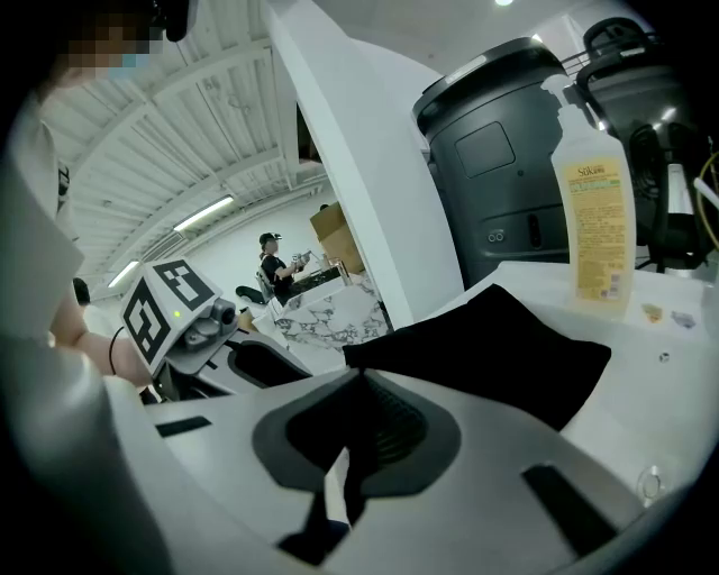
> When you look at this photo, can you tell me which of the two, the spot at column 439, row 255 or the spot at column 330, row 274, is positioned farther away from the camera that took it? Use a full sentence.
Between the spot at column 439, row 255 and the spot at column 330, row 274, the one lying at greater depth is the spot at column 330, row 274.
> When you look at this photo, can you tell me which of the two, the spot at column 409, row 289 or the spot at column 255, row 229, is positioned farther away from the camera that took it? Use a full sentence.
Between the spot at column 409, row 289 and the spot at column 255, row 229, the one lying at greater depth is the spot at column 255, row 229.
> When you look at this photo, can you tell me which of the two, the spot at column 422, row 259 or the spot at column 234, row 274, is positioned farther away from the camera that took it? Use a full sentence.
Between the spot at column 422, row 259 and the spot at column 234, row 274, the one lying at greater depth is the spot at column 234, row 274.
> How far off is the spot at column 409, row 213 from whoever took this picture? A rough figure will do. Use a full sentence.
The spot at column 409, row 213 is at a depth of 463 mm.
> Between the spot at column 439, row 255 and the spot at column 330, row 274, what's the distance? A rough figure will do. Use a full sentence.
The spot at column 330, row 274 lies at a distance from the spot at column 439, row 255 of about 1229 mm.
